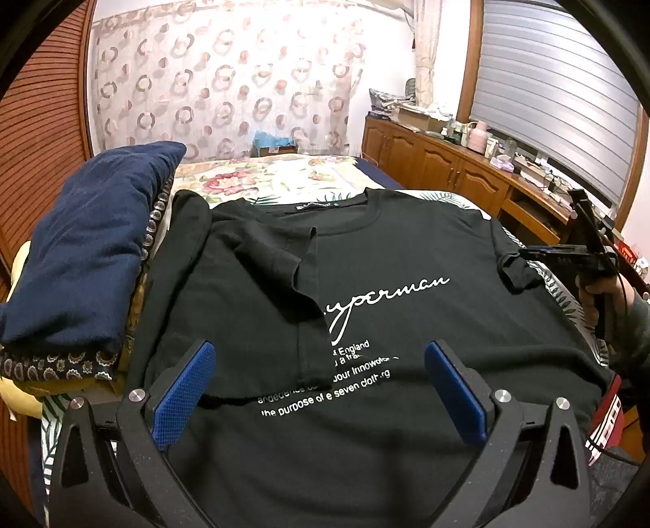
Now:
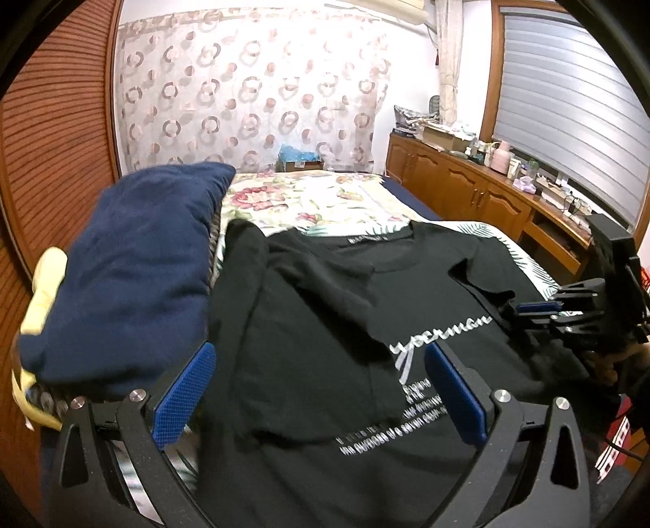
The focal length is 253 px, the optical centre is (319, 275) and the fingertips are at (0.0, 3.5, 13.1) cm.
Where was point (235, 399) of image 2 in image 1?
[160, 357]
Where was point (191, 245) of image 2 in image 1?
[128, 211]
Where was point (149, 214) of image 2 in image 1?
[98, 189]
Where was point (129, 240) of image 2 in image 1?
[78, 213]
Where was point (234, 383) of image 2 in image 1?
[160, 342]
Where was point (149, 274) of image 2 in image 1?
[89, 238]
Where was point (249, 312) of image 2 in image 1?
[183, 274]
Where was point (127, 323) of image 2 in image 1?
[65, 280]
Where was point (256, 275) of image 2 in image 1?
[193, 241]
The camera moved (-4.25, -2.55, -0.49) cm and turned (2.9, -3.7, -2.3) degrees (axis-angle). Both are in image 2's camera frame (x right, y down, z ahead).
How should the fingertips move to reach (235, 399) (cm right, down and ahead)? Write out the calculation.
In image 1: (160, 357)
Lens distortion: too large to triangulate
Estimated depth ≈ 14.0 cm
Right of the camera ≈ -5.3 cm
Down from the camera ≈ 7.9 cm
From the fingertips = (right, down, depth) - fingertips = (-5.3, 7.9, 14.0) - (0.0, 3.5, 13.1) = (-5.3, 4.4, 0.9) cm
Would the fingertips close on that exact spot? no
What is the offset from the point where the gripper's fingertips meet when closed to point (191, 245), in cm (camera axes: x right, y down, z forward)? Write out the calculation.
In image 1: (128, 211)
Lens distortion: too large to triangulate
Estimated depth ≈ 16.2 cm
Right of the camera ≈ -9.0 cm
Down from the camera ≈ -2.1 cm
From the fingertips = (right, down, depth) - fingertips = (-9.0, -2.1, 16.2) - (0.0, 3.5, 13.1) = (-9.0, -5.6, 3.1) cm
Would the fingertips close on that exact spot? no
